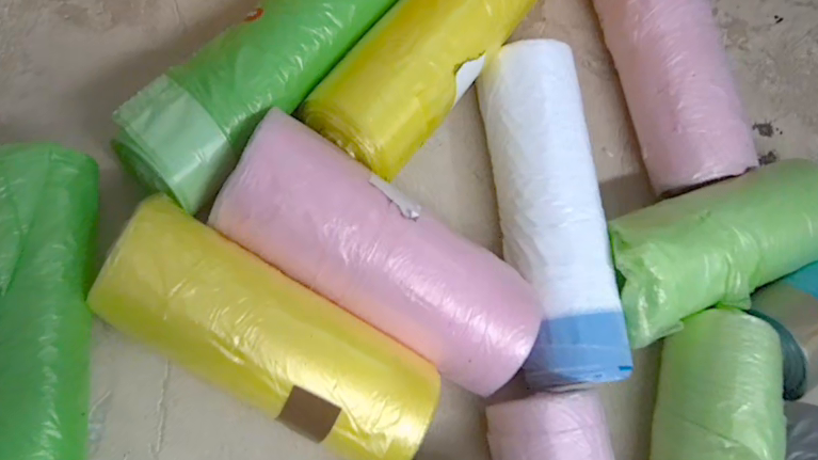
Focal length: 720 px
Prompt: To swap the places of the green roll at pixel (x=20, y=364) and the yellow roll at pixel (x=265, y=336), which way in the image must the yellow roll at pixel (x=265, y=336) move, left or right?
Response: Left.

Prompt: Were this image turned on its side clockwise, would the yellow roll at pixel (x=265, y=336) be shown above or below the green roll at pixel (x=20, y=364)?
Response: Below.

